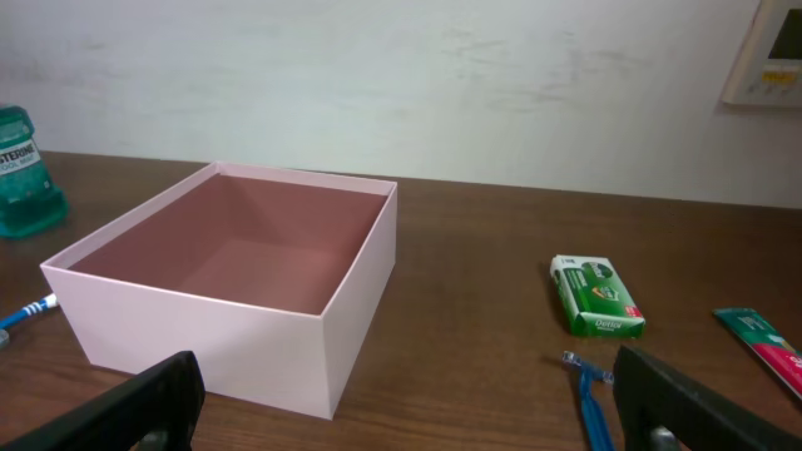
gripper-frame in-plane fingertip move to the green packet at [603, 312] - right: 169mm; down: 134mm
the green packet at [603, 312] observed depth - 334mm
